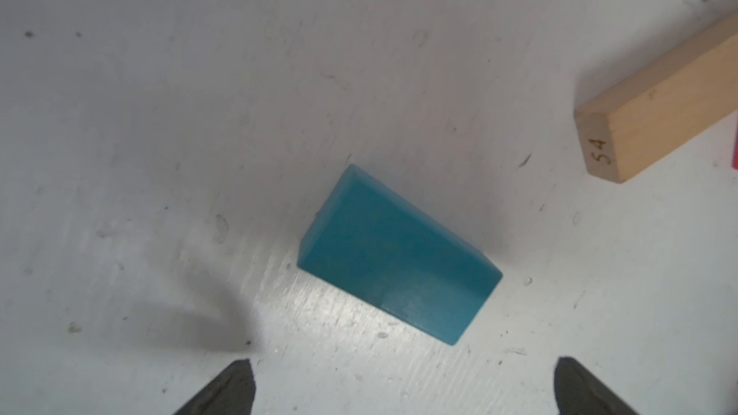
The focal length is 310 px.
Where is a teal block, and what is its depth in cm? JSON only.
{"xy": [374, 247], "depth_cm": 9.3}
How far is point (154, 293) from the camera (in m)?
0.094
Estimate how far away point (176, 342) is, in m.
0.101
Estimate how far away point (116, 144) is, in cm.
8.2
